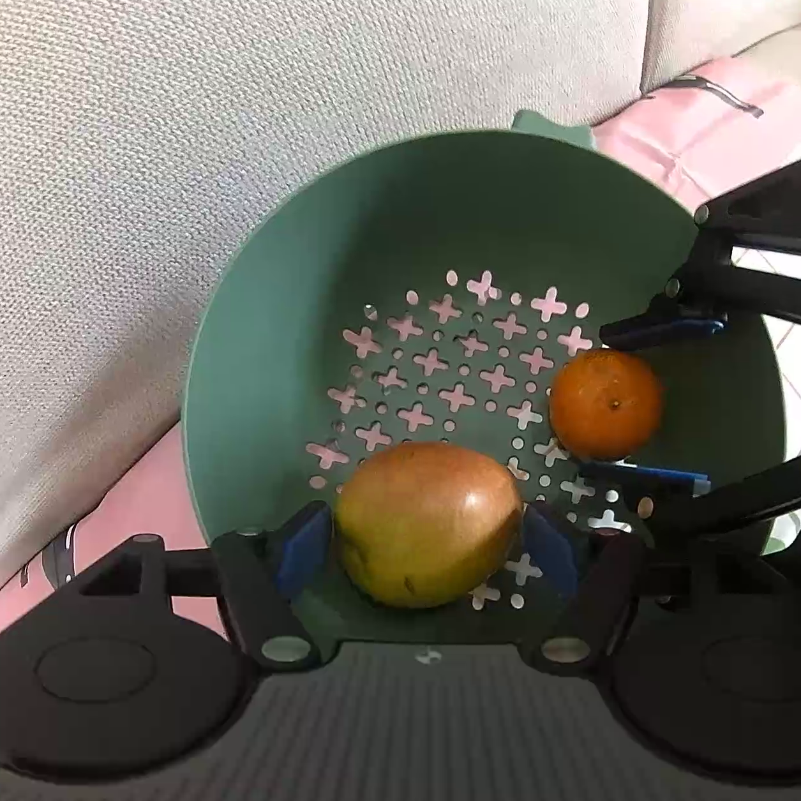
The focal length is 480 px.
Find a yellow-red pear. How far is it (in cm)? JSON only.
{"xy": [429, 524], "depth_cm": 12.2}
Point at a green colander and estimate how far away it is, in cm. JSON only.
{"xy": [323, 240], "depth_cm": 17.4}
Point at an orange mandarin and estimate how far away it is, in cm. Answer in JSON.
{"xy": [607, 403], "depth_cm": 16.5}
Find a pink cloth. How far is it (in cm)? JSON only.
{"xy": [706, 125], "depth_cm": 24.9}
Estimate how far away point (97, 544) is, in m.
0.213
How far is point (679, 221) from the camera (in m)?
0.142
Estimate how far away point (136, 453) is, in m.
0.231
